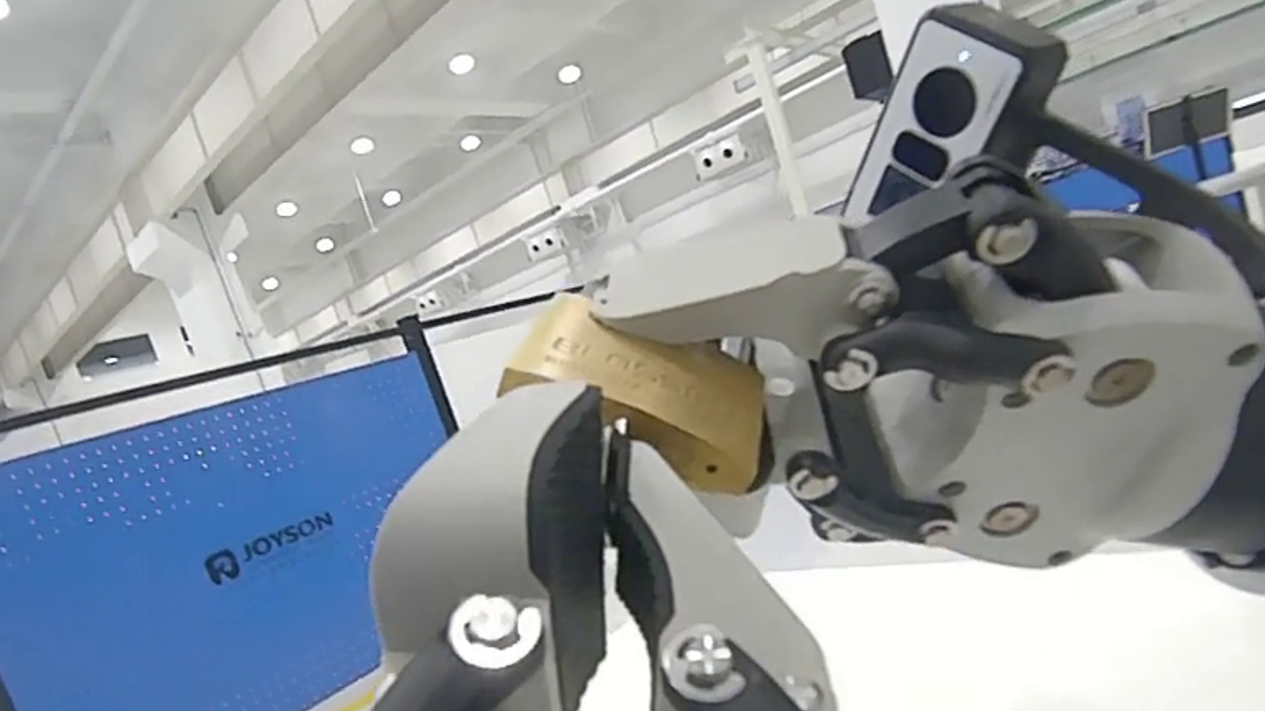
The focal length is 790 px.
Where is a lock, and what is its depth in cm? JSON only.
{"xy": [639, 391], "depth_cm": 14.4}
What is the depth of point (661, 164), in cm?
783.8
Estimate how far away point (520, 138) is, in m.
8.472
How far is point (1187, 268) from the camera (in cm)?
14.7
